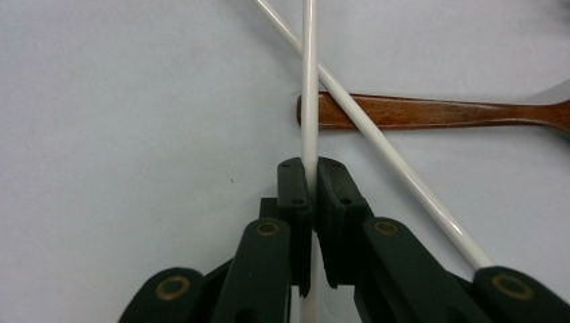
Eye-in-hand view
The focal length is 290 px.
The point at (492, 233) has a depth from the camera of 12.8 cm.
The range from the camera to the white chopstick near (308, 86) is 9.3 cm.
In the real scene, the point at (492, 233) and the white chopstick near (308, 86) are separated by 10.8 cm, point to point.
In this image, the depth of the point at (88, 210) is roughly 12.0 cm.
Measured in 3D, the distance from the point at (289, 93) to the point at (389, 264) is 8.6 cm.
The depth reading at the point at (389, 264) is 5.7 cm.
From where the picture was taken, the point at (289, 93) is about 12.5 cm away.
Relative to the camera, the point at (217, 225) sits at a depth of 12.2 cm.
